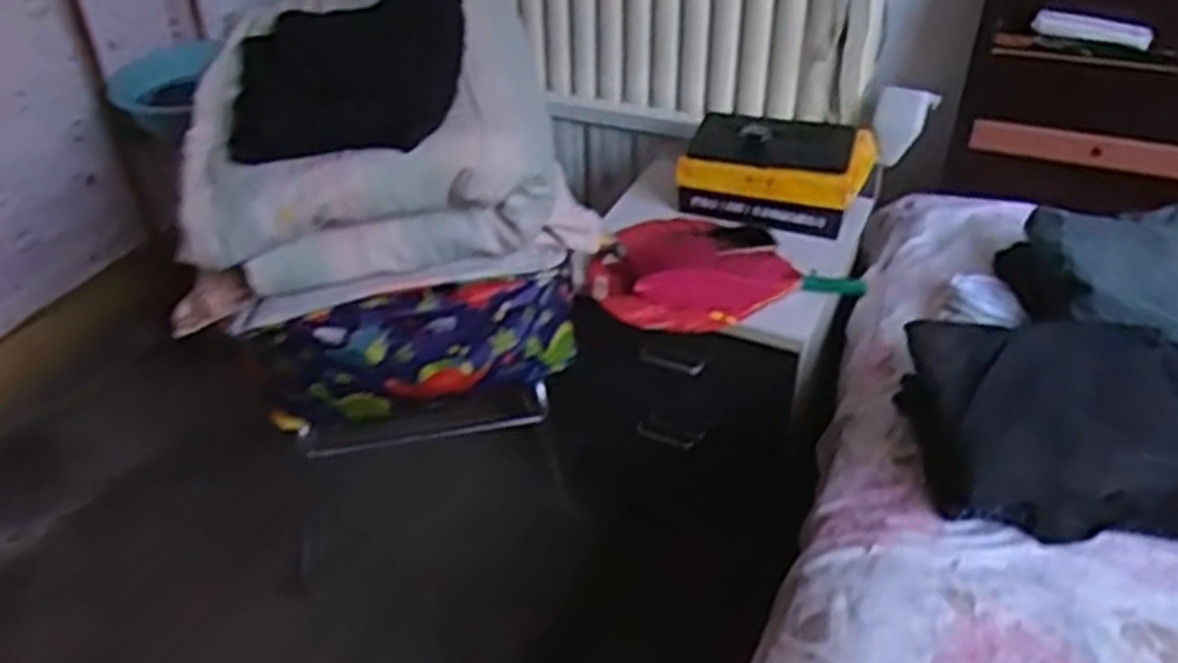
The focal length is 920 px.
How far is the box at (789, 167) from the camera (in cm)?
157.8
